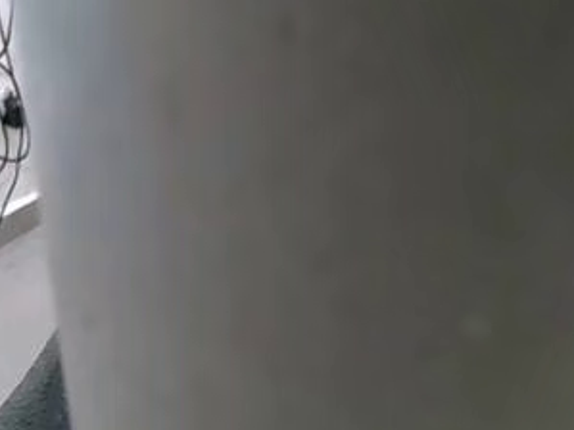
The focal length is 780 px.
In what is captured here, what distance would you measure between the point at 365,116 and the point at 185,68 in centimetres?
1.2

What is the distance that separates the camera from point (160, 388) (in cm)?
6.1

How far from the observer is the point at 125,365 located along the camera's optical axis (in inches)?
2.43

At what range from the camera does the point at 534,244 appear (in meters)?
0.052

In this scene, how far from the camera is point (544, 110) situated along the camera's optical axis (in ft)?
0.160

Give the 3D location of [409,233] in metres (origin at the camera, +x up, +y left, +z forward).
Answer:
(-0.001, -0.008, 0.052)

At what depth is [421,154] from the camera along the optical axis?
50 mm

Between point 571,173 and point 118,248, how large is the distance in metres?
0.032

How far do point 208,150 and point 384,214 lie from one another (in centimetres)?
1.3

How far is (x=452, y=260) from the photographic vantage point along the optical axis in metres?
0.053

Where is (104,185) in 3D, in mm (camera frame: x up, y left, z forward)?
(2, 13, 57)

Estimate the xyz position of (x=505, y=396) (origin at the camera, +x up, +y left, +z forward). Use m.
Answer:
(-0.013, -0.015, 0.056)

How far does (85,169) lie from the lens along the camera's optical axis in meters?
0.058

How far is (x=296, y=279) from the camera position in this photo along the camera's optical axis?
0.179ft

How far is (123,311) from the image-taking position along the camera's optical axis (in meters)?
0.060
